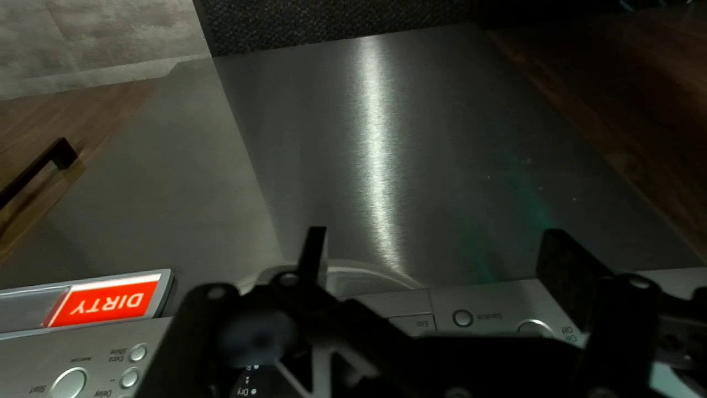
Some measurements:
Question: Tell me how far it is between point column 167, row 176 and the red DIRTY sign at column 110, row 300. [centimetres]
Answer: 18.7 cm

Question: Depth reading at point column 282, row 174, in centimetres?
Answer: 44.4 cm

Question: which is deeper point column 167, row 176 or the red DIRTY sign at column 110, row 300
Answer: Point column 167, row 176

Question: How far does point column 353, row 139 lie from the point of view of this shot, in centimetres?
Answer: 48.8 cm

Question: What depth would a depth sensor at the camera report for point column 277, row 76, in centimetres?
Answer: 69.4 cm

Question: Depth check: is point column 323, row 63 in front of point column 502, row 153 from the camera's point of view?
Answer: No

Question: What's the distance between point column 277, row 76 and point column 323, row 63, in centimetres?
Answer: 8.5 cm

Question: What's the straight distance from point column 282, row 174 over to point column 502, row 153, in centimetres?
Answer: 23.6 cm

